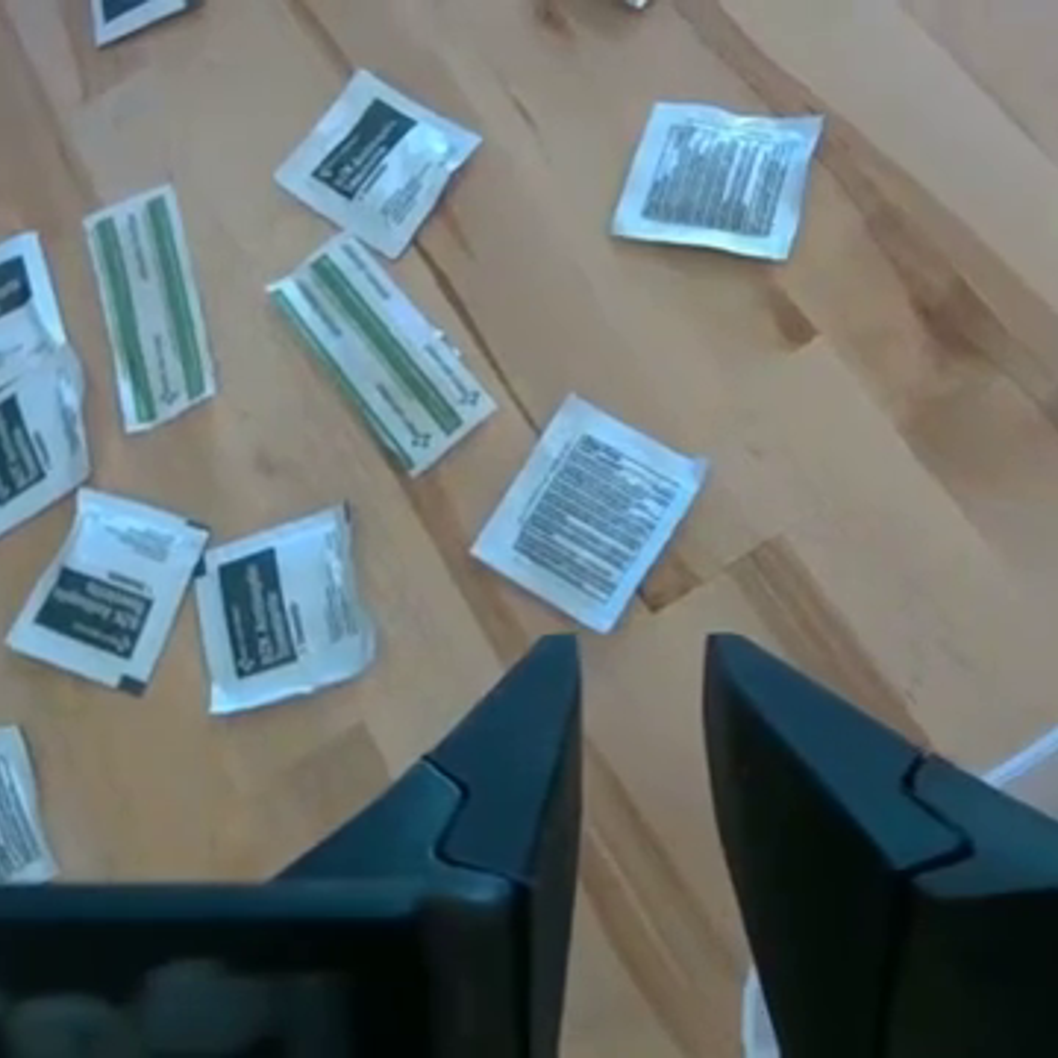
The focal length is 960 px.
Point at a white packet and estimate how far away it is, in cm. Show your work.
Pixel: (383, 151)
Endpoints: (334, 221), (416, 103)
Size in the image = √((416 − 334)² + (221 − 103)²) = 144 px
Real size ≈ 5.1 cm
Depth = focal length × real size / size in the image = 960 × 5.1 / 144 = 34.0 cm
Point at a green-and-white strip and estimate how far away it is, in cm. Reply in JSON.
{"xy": [136, 230], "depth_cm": 34.1}
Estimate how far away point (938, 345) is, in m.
0.277
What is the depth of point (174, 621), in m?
0.298
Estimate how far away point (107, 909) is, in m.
0.033
